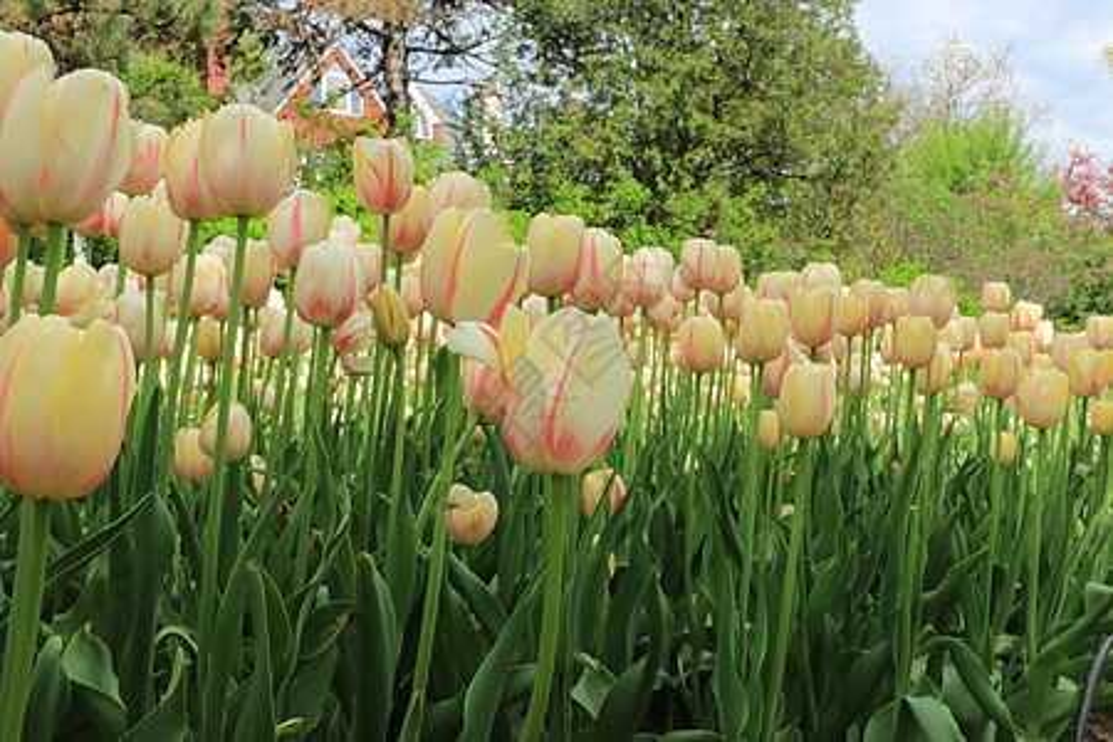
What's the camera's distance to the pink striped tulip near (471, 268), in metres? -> Depth: 0.850m.
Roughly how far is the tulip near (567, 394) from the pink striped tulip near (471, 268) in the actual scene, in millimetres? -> The distance is about 93mm.
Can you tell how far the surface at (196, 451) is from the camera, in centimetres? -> Approximately 91.1cm.
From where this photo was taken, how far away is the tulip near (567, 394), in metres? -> Maybe 0.820m.
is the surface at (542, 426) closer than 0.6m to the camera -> no
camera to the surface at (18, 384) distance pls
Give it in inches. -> I'd say 31.6in.
